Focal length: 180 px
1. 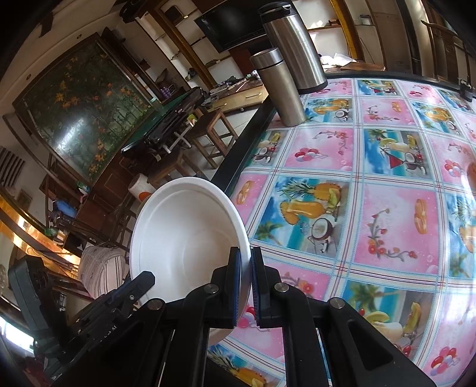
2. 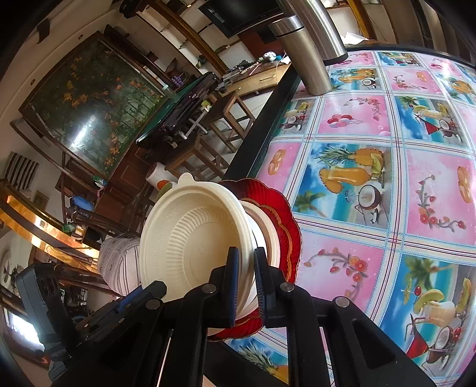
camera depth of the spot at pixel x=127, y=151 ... 7 feet
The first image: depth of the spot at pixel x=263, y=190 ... 1 foot
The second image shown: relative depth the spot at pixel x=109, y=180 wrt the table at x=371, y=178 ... 6 feet
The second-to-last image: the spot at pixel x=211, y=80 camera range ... 8 feet
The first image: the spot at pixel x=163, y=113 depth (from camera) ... 5 feet
